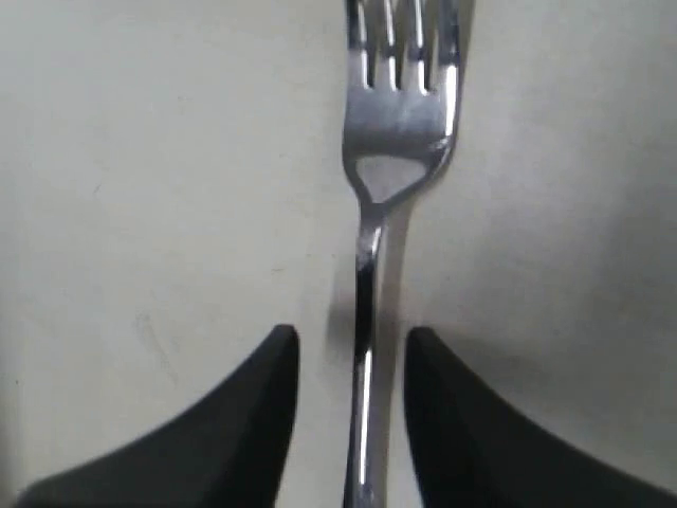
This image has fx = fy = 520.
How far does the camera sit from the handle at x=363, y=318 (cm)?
12.9cm

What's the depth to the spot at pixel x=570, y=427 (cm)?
11.0cm

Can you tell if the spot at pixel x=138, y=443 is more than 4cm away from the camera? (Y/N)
Y

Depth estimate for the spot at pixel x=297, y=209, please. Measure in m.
0.134m

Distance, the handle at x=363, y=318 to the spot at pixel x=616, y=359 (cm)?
5.5cm

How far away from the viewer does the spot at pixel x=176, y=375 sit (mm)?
172mm

